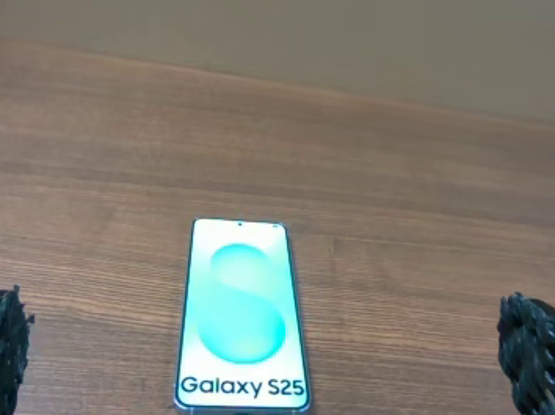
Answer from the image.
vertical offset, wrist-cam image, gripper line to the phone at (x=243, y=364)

down by 6.1 inches

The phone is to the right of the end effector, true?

no

